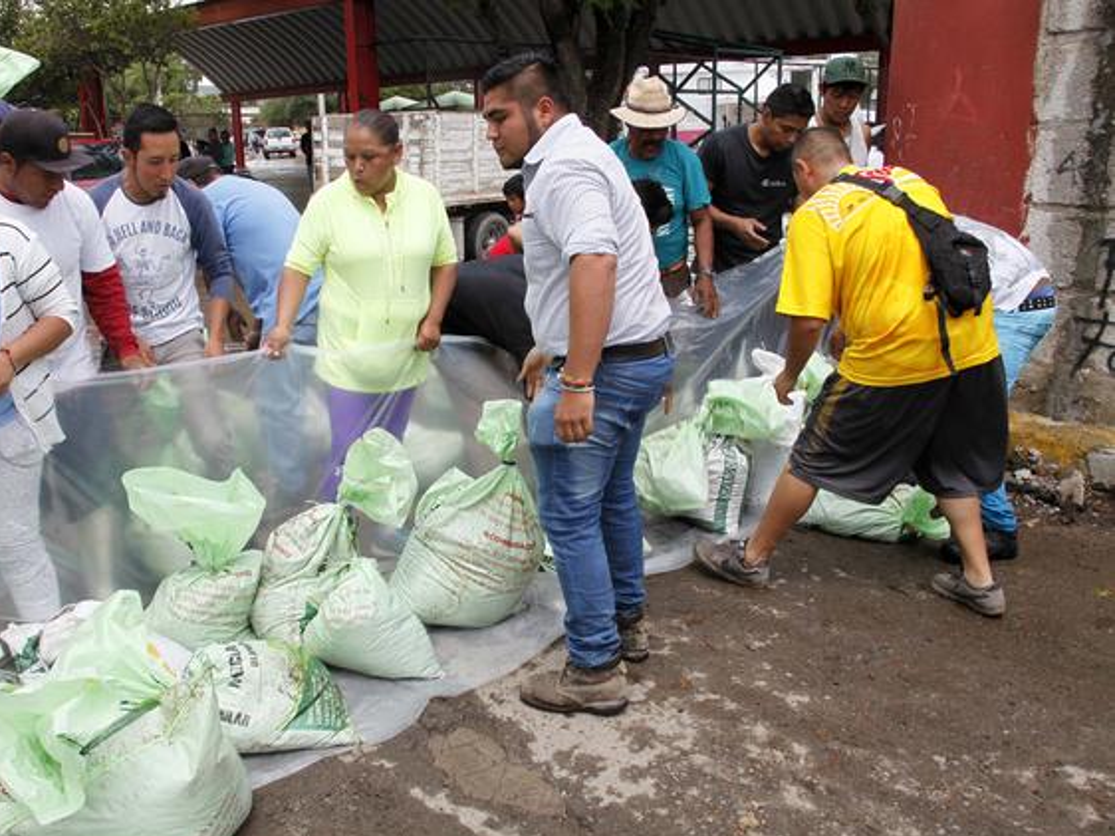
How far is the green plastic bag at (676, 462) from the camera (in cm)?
398.0
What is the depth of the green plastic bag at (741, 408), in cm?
401.6
